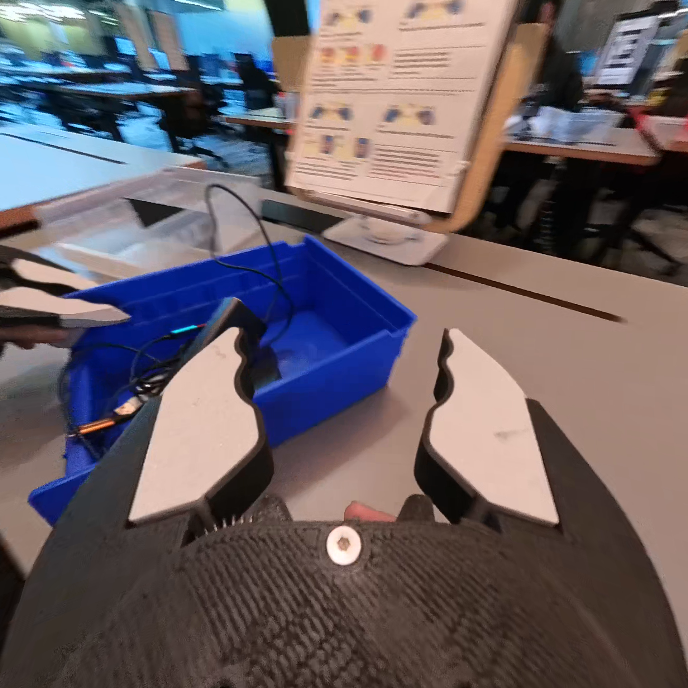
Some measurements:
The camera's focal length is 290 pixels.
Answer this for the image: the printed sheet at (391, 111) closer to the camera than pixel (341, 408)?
No.
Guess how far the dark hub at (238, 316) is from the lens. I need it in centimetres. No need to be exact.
28
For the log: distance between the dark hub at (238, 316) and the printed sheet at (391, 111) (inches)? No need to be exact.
16
